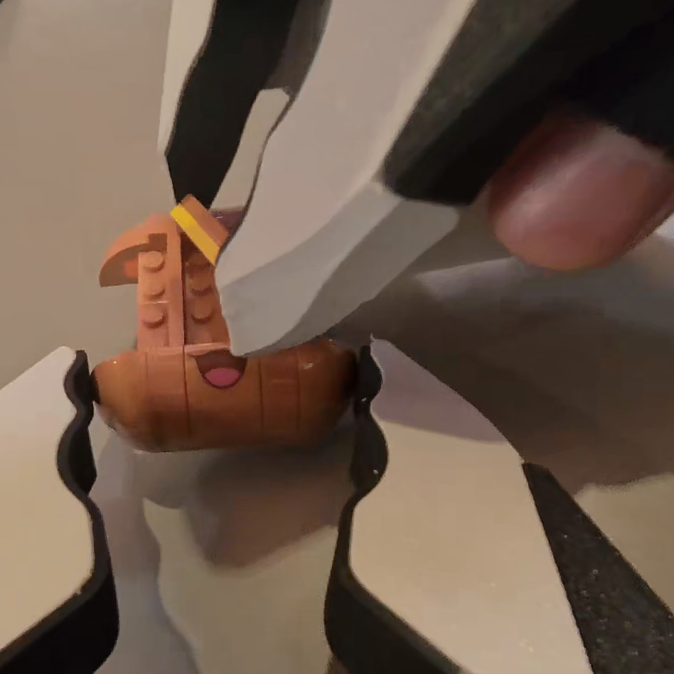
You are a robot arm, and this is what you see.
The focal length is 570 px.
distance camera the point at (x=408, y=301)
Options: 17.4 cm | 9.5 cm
17.4 cm
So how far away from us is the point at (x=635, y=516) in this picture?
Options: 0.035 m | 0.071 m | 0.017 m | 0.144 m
0.144 m
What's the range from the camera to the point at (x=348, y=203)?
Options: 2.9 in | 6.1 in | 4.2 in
2.9 in
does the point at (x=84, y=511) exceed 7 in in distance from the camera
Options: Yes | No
No
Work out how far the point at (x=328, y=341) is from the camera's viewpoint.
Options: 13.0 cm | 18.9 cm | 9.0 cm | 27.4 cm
13.0 cm
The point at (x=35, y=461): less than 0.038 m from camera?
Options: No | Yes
No
